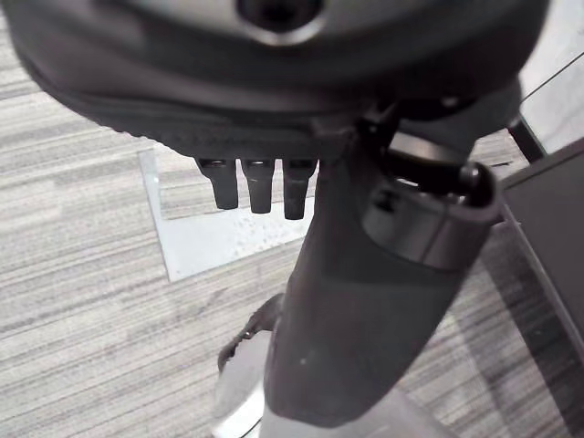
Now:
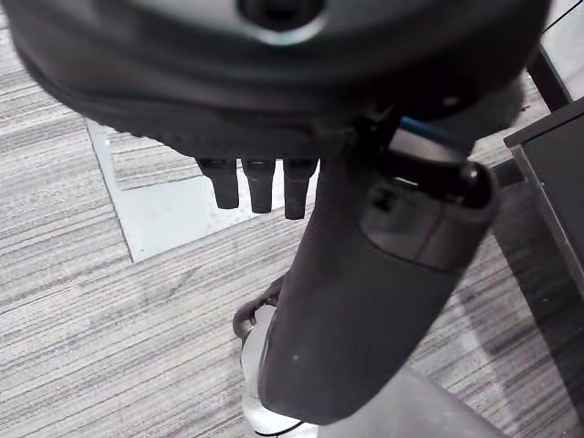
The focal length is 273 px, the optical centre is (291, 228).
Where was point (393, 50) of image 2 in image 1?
on the gripper
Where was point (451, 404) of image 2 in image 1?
[451, 430]
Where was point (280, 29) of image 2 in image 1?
on the gripper
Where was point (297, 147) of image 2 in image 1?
on the gripper
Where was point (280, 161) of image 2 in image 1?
on the gripper
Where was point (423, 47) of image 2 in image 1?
on the gripper
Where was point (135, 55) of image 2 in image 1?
on the gripper
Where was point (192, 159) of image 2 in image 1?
on the gripper
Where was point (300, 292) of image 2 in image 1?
on the gripper
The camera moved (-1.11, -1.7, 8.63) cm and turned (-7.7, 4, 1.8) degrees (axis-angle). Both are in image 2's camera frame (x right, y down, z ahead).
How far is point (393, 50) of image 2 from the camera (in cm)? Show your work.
Same point in image 1: it moves with the camera, so can't triangulate
Depth by eye ≈ 4.0 cm
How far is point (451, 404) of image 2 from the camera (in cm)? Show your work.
Same point in image 1: (451, 430)
Lens distortion: small
Without the rotation = (451, 430) rotated by (7.7, -4, -1.8) degrees = (420, 368)
Shift in y = 368 - 404 = -36 px
Pixels from centre = 368 - 228 = 140 px
Depth = (focal length * move down - pixels from centre * move ahead) / shift = (273 * (-1.7) - 140 * 8.63) / (-36) = (-464.1 - 1208.2) / (-36) = -1672.3 / (-36) = 46.5 cm
